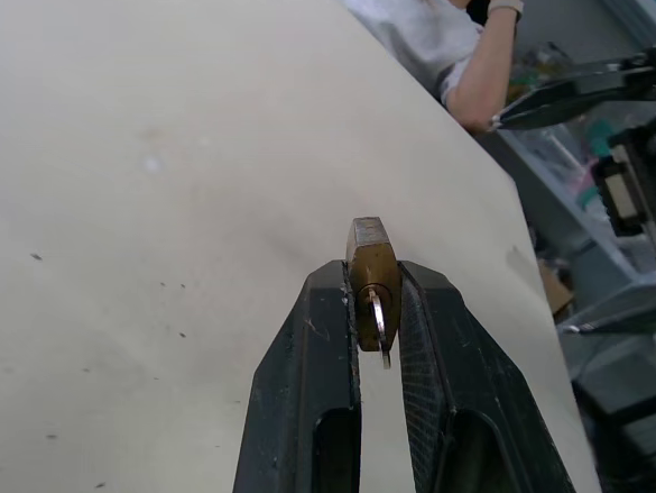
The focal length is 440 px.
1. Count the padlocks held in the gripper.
One
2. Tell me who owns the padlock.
Can't tell from the photo
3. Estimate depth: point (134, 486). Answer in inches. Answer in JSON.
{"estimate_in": 4.0}
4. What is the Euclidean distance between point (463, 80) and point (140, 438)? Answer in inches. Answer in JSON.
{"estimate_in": 32.6}
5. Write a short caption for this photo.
A black robotic gripper holds a brass-coloured padlock with a key in it above a pale tabletop.
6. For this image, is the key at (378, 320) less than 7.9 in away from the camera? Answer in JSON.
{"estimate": true}
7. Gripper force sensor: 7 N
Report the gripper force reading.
7 N
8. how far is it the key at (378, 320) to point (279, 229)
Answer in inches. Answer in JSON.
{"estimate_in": 4.5}
